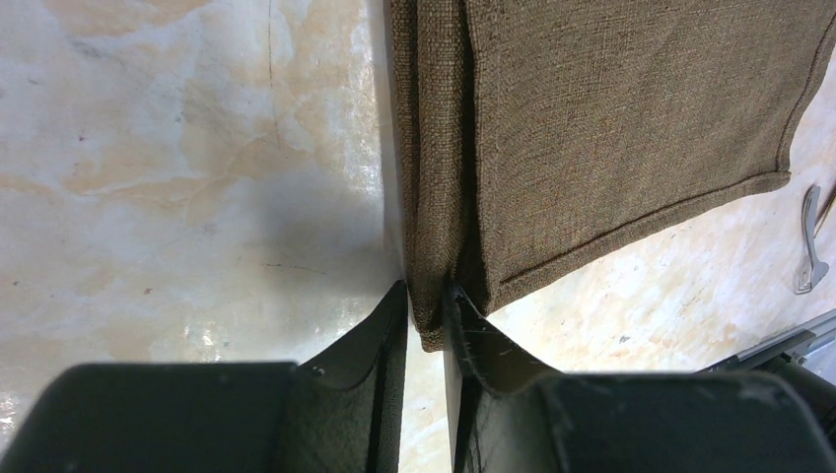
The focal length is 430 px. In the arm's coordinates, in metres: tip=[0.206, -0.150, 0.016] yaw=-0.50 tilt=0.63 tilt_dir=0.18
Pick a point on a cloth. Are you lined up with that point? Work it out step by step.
Cloth: at (599, 115)
Spot straight below the gripper: (425, 291)
Offset right in the picture: about 0.073 m
Offset up in the picture: about 0.055 m
Picture right, in the arm's axes = (cos(yaw), sin(yaw)) = (cos(-0.50), sin(-0.50)) = (0.878, -0.479)
Picture up, in the arm's axes = (-sin(yaw), cos(yaw)) = (0.479, 0.878)
Move = offset right * picture right + offset up * picture up = 0.073 * (0.878, -0.479) + 0.055 * (0.479, 0.878) = (0.090, 0.013) m
Goal = tip + move = (0.206, -0.150) + (0.090, 0.013) = (0.296, -0.137) m
Distance to move = sqrt(0.090^2 + 0.013^2) = 0.091 m
Lined up (within 0.02 m)? 0.091 >= 0.02, so no
